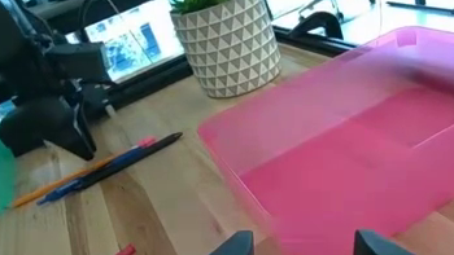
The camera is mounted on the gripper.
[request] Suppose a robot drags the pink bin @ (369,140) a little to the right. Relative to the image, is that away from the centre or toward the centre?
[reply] Away from the centre
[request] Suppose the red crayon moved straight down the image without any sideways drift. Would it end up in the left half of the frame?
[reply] Yes
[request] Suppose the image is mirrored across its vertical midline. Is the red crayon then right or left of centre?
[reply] Right
